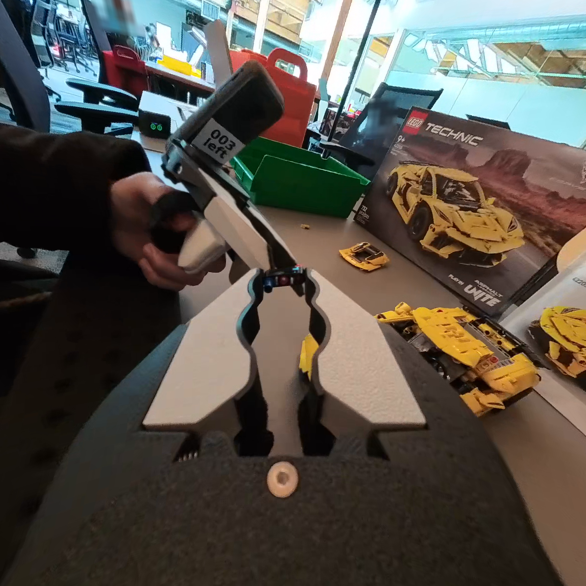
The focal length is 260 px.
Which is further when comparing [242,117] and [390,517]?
[242,117]

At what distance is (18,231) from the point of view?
23.3 centimetres

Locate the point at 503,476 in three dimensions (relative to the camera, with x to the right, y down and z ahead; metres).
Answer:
(0.043, 0.038, 0.054)

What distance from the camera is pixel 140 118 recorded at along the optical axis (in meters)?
0.71

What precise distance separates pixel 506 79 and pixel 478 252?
198.13 inches

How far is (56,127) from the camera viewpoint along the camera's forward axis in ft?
6.60

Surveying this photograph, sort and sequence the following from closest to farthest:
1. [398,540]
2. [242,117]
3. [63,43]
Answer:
1. [398,540]
2. [242,117]
3. [63,43]

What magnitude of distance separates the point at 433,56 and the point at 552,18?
1761mm

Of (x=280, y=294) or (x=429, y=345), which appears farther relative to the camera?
(x=280, y=294)

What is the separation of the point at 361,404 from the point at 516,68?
5.75 meters

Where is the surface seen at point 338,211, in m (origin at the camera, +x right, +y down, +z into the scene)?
(0.114, -0.208, 0.673)

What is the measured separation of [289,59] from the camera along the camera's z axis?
93.4 cm

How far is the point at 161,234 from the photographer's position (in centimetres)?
19.6

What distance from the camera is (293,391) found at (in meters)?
0.23

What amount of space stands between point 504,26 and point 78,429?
5.71m

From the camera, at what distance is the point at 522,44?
12.240 ft

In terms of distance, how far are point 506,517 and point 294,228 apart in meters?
0.52

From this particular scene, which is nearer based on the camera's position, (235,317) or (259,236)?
(235,317)

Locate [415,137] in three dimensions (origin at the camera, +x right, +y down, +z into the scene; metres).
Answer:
(0.257, -0.327, 0.565)

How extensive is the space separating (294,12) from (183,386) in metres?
7.36

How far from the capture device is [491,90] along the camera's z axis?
3721 millimetres

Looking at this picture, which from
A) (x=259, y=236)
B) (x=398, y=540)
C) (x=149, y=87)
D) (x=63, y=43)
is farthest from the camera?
(x=63, y=43)

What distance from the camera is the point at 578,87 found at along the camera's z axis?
3.21m
